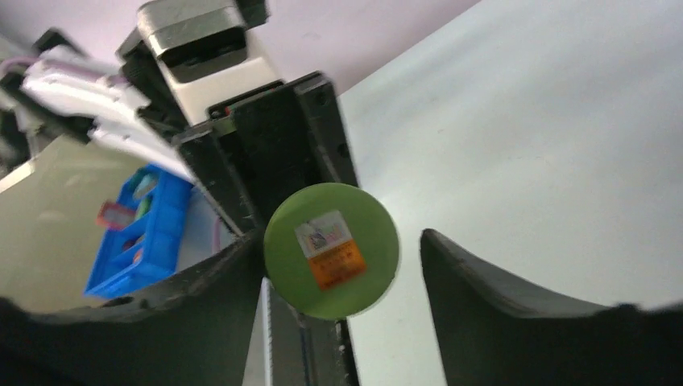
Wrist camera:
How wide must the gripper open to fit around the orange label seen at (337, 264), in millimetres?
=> Close to 18 millimetres.
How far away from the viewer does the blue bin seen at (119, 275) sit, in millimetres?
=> About 696 millimetres from the camera.
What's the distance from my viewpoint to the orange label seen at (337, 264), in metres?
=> 0.122 metres or so.
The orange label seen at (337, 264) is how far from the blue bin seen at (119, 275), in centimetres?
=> About 74.4 centimetres, straight-line.
